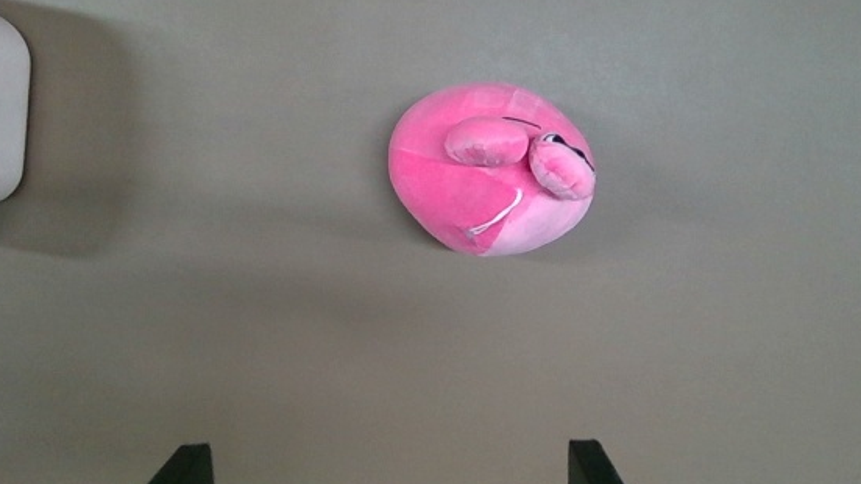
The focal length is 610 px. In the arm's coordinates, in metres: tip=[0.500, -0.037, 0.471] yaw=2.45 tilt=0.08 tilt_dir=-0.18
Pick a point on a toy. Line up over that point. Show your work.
Toy: pixel (492, 167)
Spot straight below the gripper: (442, 236)
Gap right in the image ≈ 0.041 m
Gap up in the image ≈ 0.062 m
Image right, in the arm's axes = (cos(yaw), sin(yaw)) = (cos(2.45), sin(2.45)) = (-0.770, 0.638)
Image up, in the arm's axes = (-sin(yaw), cos(yaw)) = (-0.638, -0.770)
Move = gap right × image right + gap up × image up = 0.041 × (-0.770, 0.638) + 0.062 × (-0.638, -0.770) = (-0.071, -0.022) m
Target = tip + move = (0.500, -0.037) + (-0.071, -0.022) = (0.429, -0.059) m
Length of the move = √((-0.071)² + (-0.022)²) = 0.074 m
Lined up already (within 0.02 m)? 0.074 ≥ 0.02, so no
